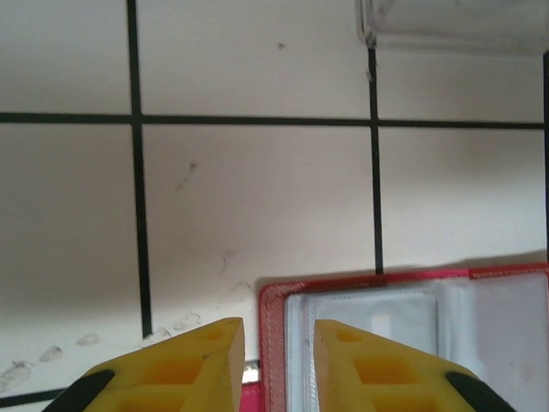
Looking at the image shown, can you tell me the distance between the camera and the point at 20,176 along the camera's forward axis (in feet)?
0.398

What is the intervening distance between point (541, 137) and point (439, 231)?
3.06 inches

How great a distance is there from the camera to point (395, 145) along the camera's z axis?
15.7 centimetres

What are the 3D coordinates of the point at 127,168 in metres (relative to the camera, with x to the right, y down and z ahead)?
(-0.055, -0.014, 0.130)

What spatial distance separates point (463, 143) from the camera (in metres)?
0.165

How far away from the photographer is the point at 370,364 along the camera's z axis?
6.9 cm

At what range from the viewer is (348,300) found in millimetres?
140

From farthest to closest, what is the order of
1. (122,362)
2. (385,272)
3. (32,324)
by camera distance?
(385,272) > (32,324) > (122,362)

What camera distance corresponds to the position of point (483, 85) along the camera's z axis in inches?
6.63

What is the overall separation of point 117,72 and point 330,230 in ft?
0.344

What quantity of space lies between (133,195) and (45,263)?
0.039m

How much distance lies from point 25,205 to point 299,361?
0.389ft

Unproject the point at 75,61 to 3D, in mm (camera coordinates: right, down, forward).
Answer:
(-73, -53, 125)

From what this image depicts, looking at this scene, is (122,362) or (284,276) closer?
(122,362)

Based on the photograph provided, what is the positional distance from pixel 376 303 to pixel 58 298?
0.123 metres

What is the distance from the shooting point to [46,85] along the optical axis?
12.3 cm

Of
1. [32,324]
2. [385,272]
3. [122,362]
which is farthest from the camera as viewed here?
[385,272]

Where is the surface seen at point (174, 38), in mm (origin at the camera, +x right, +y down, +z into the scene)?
(-39, -65, 134)

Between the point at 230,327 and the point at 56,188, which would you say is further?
the point at 56,188

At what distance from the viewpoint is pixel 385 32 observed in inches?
6.09

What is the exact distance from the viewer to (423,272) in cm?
15.9

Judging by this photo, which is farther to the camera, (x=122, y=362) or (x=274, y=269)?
(x=274, y=269)

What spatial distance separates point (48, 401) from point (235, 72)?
14.2 cm
